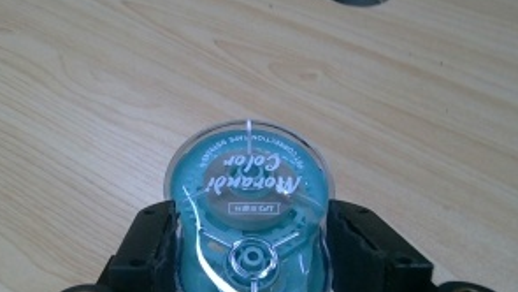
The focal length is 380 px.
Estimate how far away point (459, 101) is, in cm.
20.6
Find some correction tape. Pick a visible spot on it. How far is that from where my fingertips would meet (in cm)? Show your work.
Where the fingertips would meet: pixel (249, 224), depth ≈ 11.2 cm
Correction tape: pixel (248, 187), depth ≈ 9.5 cm
Ahead = object depth − fingertip depth = 9.5 − 11.2 = -1.7 cm
Right of the fingertips ≈ -0.1 cm
Down from the fingertips ≈ -1.0 cm
Distance = √(ahead² + right² + down²) = √((-1.7)² + (-0.1)² + (-1.0)²) = 2.0 cm
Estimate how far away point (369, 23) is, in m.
0.24
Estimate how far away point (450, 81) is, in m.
0.21
